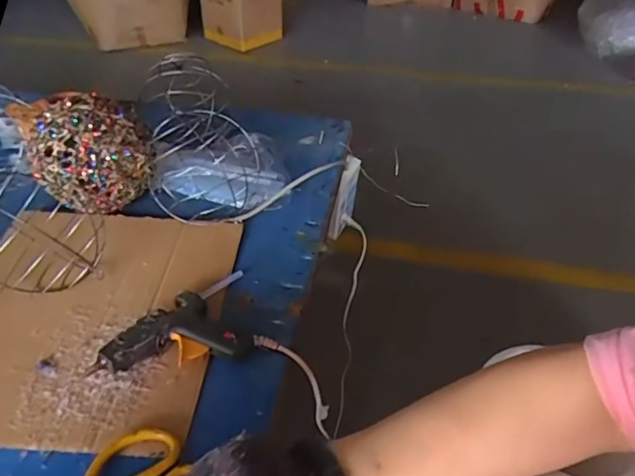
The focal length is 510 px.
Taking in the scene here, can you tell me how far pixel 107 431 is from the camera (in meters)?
0.47

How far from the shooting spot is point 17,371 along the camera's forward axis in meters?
0.53

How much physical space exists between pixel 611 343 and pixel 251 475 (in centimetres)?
25.2

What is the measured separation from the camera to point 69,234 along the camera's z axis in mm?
640

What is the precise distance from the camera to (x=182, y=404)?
492mm

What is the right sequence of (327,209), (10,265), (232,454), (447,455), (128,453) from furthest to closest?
(327,209) > (10,265) > (128,453) > (447,455) > (232,454)

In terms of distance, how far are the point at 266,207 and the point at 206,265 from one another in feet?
0.48

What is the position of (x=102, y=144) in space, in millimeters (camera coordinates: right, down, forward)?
(-272, -118, 651)

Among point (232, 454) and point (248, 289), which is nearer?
point (232, 454)

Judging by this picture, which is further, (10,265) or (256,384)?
(10,265)

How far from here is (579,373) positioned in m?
0.35

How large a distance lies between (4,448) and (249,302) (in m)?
0.27

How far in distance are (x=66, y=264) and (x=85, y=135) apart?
164 millimetres

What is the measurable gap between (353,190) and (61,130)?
1.666ft

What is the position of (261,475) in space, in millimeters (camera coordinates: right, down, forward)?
(-31, 133, 287)

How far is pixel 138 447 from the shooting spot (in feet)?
1.50

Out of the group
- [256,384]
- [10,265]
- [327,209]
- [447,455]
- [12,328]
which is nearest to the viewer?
[447,455]

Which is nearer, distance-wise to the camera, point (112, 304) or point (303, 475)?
point (303, 475)

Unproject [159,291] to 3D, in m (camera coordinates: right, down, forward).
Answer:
(-0.189, 0.064, 0.616)

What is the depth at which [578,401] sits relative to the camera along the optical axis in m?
0.35

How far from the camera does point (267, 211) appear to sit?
731 mm

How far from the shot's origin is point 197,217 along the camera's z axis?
27.52 inches

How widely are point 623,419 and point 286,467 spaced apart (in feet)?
0.70
